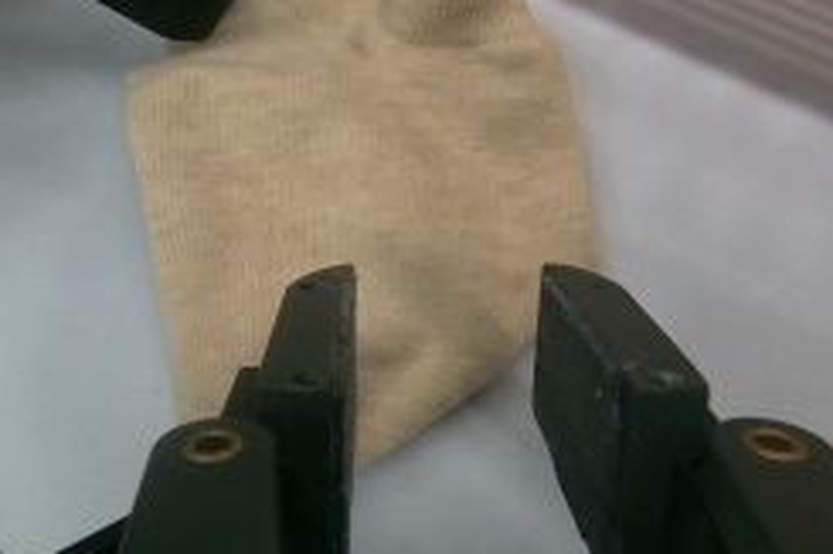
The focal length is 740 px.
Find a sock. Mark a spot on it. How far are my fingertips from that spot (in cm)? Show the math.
Where the fingertips would meet: pixel (447, 344), depth ~ 11.2 cm
Sock: pixel (365, 137), depth ~ 12.7 cm
Forward = object depth - fingertip depth = 12.7 - 11.2 = 1.5 cm
Right of the fingertips ~ -1.3 cm
Down from the fingertips ~ -3.4 cm
Straight-line distance = sqrt(forward**2 + right**2 + down**2) = sqrt(1.5**2 + (-1.3)**2 + (-3.4)**2) = 3.9 cm
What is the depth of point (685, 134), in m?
0.146
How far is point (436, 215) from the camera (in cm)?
11.9
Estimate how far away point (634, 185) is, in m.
0.145
